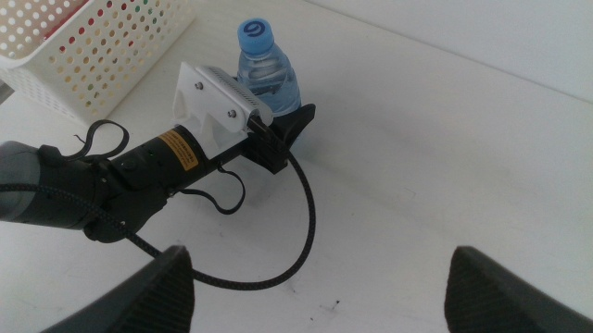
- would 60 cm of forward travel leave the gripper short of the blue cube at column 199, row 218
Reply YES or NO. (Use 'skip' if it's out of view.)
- skip
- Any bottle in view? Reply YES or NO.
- YES
